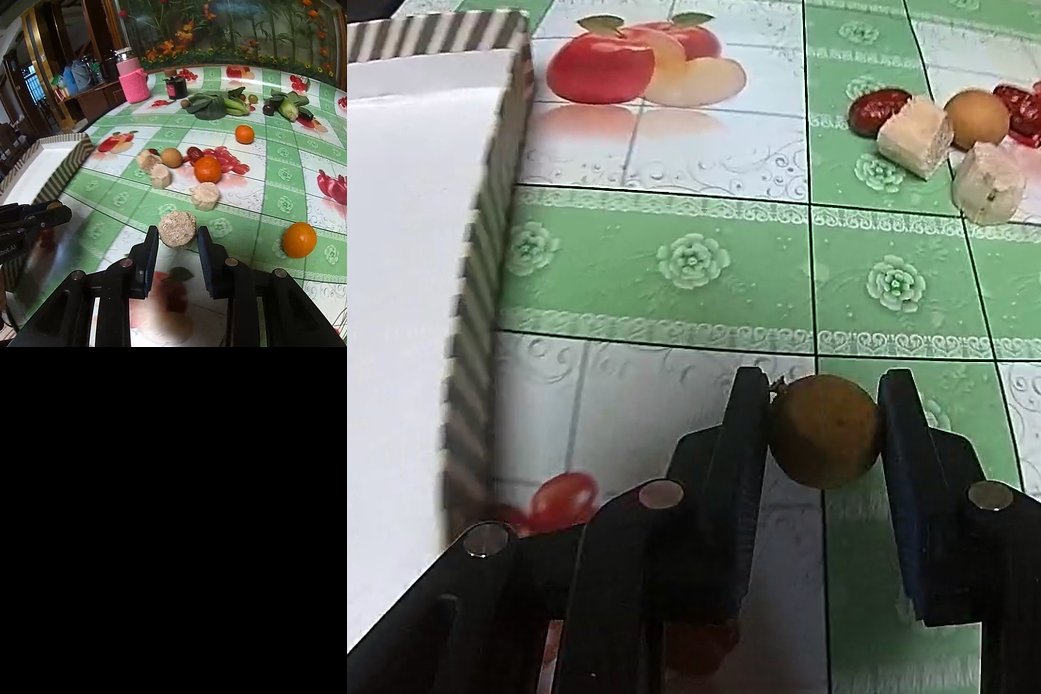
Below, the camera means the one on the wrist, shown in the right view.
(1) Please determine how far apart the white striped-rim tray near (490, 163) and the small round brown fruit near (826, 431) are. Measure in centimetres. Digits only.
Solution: 12.1
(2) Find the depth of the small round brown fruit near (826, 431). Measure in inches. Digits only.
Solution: 4.4
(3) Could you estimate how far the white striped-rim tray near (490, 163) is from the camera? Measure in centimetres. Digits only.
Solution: 16.0
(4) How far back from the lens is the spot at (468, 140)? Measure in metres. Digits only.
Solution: 0.205
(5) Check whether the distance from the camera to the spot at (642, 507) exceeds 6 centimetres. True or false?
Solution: true
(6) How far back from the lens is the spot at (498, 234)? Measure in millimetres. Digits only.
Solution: 176
